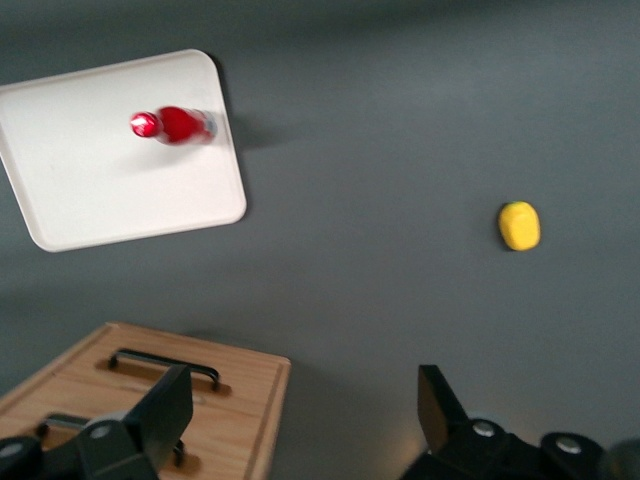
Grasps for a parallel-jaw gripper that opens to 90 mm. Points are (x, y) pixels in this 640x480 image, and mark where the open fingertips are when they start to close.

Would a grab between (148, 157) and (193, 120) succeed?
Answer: No

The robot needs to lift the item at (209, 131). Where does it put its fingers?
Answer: [[135, 106], [167, 148]]

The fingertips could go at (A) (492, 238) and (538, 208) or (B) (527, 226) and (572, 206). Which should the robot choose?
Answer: A

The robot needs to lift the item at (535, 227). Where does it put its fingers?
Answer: [[487, 230], [543, 217]]

